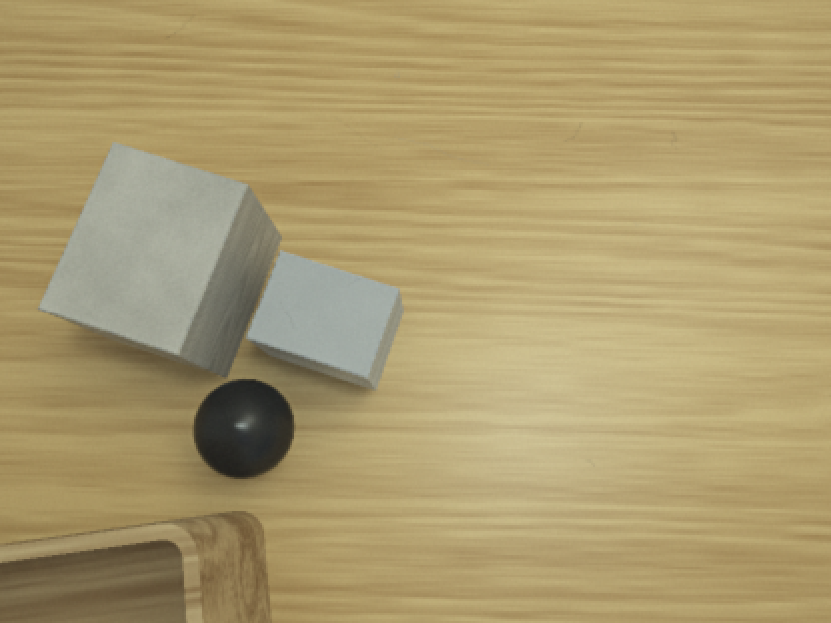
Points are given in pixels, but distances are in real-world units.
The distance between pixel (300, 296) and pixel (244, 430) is 5.5 cm.
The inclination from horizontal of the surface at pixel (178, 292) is 0°.
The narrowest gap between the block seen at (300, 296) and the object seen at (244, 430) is 1.3 cm.
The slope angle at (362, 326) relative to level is 0°.
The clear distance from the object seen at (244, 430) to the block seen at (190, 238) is 0.6 cm.
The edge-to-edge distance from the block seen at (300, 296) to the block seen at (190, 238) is 1.4 cm.
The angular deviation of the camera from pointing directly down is 12°.
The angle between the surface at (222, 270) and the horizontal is 89°.
